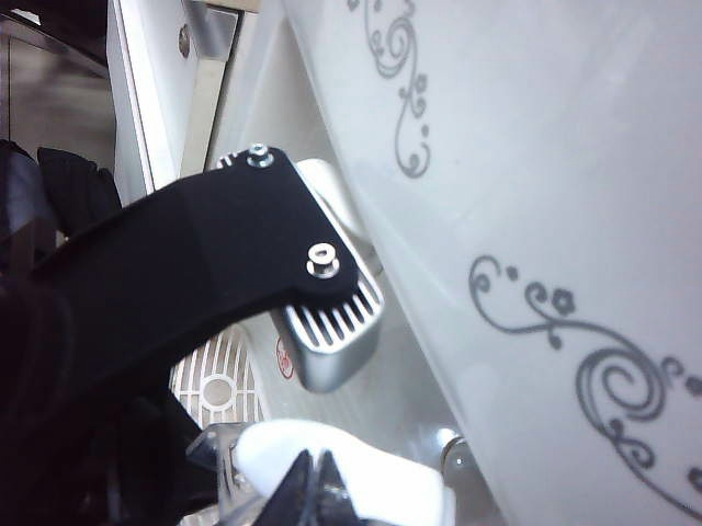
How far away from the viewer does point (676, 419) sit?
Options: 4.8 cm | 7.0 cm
7.0 cm
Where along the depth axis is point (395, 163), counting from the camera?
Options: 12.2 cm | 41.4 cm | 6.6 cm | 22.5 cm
12.2 cm
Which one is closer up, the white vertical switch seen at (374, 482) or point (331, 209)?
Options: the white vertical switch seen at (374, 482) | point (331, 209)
the white vertical switch seen at (374, 482)
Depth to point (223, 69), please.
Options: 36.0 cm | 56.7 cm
36.0 cm
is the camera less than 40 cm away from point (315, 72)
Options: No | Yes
Yes
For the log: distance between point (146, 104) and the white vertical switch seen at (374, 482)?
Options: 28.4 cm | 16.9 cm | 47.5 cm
47.5 cm
